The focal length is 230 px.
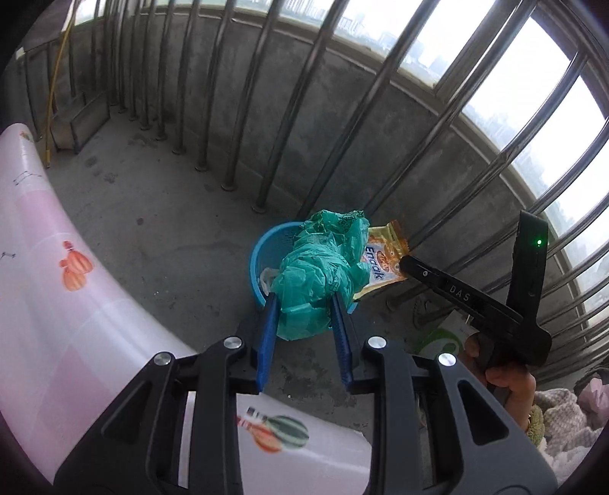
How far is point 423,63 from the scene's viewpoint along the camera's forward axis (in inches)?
15.82

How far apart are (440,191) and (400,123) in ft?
0.733

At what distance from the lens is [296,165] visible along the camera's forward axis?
755 millimetres

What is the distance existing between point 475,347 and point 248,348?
7.11 inches

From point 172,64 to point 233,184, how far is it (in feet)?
1.814

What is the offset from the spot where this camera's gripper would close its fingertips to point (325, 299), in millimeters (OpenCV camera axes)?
(11, -6, -16)

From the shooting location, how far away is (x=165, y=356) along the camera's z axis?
0.063 meters

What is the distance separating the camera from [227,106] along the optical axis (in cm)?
71.1

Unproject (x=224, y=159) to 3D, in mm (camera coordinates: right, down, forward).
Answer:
(-316, -327, 835)

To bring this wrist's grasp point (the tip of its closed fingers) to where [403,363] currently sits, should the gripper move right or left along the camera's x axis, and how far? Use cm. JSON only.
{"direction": "right", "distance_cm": 3.1}

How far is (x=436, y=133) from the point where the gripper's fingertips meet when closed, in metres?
0.442

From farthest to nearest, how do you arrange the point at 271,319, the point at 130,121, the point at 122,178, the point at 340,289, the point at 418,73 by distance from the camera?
the point at 130,121 > the point at 122,178 > the point at 418,73 > the point at 340,289 > the point at 271,319

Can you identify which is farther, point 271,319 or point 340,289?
point 340,289

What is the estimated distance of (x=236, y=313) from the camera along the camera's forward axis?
1.942 feet

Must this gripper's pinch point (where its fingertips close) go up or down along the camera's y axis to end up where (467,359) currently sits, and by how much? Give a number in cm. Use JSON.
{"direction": "down", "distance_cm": 6.4}

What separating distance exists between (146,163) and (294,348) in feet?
2.835

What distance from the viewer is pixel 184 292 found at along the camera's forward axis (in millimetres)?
566

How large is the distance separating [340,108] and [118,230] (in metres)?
0.764

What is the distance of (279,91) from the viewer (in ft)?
1.936

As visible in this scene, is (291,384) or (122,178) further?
(122,178)

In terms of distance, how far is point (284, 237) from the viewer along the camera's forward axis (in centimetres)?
54.7

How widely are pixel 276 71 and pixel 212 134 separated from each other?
415mm

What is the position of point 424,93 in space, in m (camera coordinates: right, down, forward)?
(0.302, -0.380, 0.443)

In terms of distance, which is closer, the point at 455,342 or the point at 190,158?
the point at 455,342

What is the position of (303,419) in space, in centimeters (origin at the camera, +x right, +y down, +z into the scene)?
(-0.1, 13.0, 13.6)

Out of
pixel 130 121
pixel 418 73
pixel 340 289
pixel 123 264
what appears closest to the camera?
pixel 340 289

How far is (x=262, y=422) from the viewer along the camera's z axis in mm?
116
